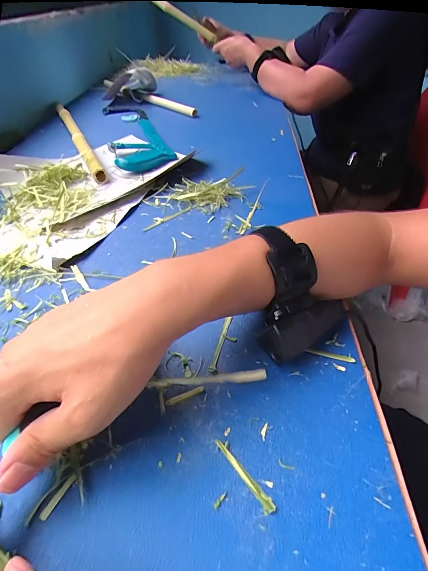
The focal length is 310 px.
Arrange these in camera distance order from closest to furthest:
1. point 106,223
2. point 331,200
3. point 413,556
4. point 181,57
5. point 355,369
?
point 413,556 → point 355,369 → point 106,223 → point 331,200 → point 181,57

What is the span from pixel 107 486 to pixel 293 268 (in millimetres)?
192

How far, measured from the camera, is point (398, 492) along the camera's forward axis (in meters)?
0.192

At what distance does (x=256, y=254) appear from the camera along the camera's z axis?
22.5 centimetres

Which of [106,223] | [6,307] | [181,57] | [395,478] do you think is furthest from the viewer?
[181,57]

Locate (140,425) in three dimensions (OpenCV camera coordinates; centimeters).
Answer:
(-5.2, 10.1, 22.5)

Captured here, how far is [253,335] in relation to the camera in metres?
0.279

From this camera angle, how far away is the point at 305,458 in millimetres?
208

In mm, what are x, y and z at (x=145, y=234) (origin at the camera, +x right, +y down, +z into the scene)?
(-89, -66, 403)

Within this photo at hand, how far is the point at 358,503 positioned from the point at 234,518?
0.075 m

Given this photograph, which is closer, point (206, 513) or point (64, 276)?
point (206, 513)

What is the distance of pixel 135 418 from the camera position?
0.229m

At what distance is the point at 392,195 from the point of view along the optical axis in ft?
3.455

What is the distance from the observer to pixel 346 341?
27.2 cm

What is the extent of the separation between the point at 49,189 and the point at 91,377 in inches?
15.33

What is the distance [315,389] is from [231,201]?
0.955 feet

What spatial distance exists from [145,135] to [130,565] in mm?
663

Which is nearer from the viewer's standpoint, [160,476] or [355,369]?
[160,476]

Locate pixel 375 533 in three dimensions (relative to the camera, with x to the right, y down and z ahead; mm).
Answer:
(92, 141, 179)

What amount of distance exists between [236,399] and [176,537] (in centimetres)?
9.2

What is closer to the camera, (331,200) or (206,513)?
(206,513)

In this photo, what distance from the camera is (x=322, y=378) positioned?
0.249 meters

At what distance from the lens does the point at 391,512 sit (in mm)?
185
